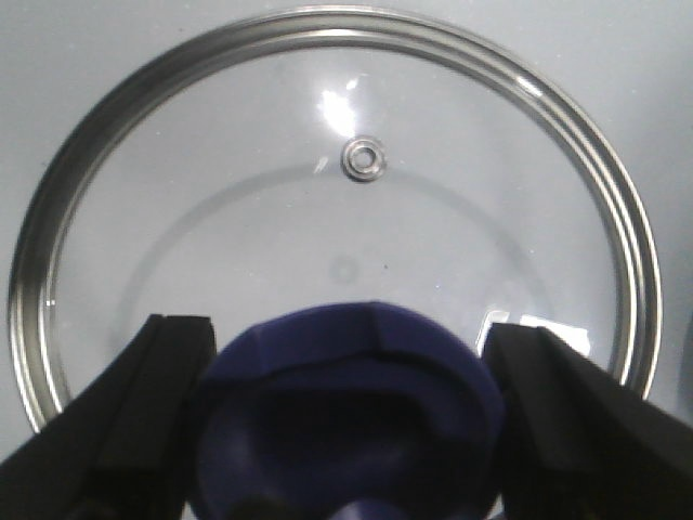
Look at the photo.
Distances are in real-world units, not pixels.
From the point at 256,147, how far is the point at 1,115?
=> ~3.6 inches.
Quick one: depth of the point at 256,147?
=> ~7.6 inches.
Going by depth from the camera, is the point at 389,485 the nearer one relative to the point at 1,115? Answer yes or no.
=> Yes.
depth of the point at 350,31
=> ~7.2 inches.
